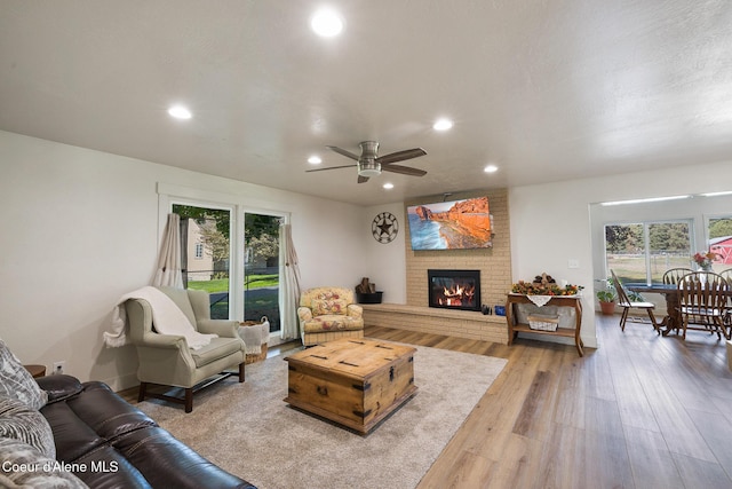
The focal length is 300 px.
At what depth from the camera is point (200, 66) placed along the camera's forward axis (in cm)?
177

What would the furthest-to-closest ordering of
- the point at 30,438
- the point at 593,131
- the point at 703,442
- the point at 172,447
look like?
the point at 593,131 > the point at 703,442 > the point at 172,447 > the point at 30,438

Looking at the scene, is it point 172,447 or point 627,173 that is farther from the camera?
point 627,173

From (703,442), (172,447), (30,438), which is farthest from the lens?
(703,442)

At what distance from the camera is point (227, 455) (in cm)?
210

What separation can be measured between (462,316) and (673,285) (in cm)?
355

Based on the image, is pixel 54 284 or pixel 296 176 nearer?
pixel 54 284

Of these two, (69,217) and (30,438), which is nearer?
(30,438)

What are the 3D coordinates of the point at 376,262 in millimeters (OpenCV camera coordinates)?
(238, 401, 6648)

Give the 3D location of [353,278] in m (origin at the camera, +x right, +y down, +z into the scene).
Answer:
(-0.25, 0.73, 6.43)

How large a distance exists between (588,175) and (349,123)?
377cm

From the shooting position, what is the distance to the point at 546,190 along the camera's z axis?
480 centimetres

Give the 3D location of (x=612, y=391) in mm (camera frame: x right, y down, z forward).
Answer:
(2434, 1445, 2996)

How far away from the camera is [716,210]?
5.82 metres

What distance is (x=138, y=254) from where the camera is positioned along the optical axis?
3420 mm

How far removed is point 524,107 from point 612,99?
58cm

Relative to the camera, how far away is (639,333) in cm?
507

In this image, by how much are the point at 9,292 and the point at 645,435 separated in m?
5.31

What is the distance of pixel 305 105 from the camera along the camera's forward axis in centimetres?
224

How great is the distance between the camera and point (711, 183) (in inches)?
149

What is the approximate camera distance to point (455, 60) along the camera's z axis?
1.73 metres

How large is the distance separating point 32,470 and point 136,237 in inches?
132

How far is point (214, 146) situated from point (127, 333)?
201 centimetres
